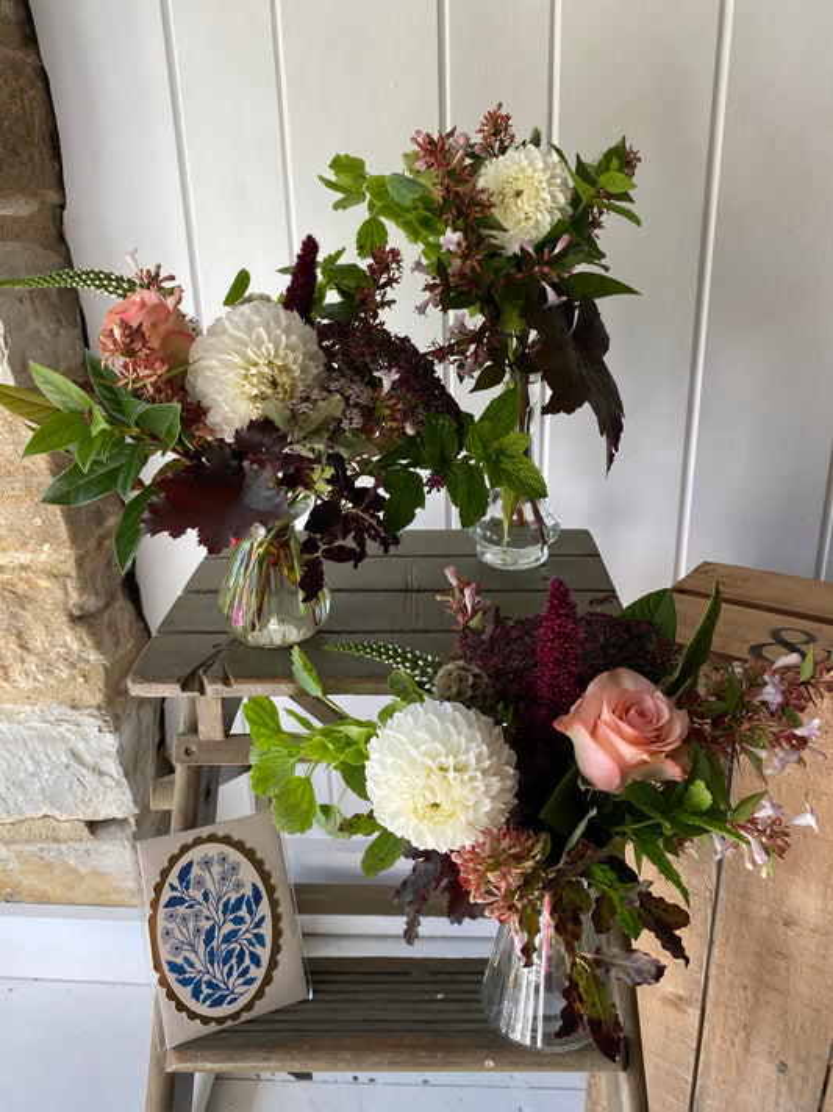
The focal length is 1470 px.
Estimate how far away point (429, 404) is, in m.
0.998
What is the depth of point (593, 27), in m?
1.250
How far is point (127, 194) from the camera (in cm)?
132.9
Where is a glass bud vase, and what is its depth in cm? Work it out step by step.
Position in the image: (516, 513)
Endpoints: (510, 570), (535, 374)
Size in pixels = √((535 - 510)² + (570 - 374)²) = 198 px
Actual size ≈ 16.1 cm
Distance = focal length · actual size / size in pixels = 1470 · 16.1 / 198 = 119.5 cm
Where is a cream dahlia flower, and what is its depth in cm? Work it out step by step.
Position in the image: (441, 774)
Endpoints: (371, 742), (510, 809)
Size in pixels = √((510 - 371)² + (809 - 742)²) = 154 px
Actual size ≈ 9.5 cm
Distance = focal length · actual size / size in pixels = 1470 · 9.5 / 154 = 90.7 cm
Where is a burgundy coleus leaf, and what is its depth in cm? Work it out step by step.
Position in the image: (577, 365)
Endpoints: (541, 297), (610, 468)
Size in pixels = √((610 - 541)² + (468 - 297)²) = 184 px
Actual size ≈ 13.0 cm
Distance = focal length · actual size / size in pixels = 1470 · 13.0 / 184 = 103.9 cm
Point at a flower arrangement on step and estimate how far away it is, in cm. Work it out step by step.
Position in the image: (555, 774)
Endpoints: (255, 779), (818, 756)
Size in pixels = √((818 - 255)² + (779 - 756)²) = 563 px
Actual size ≈ 35.9 cm
Distance = focal length · actual size / size in pixels = 1470 · 35.9 / 563 = 93.7 cm
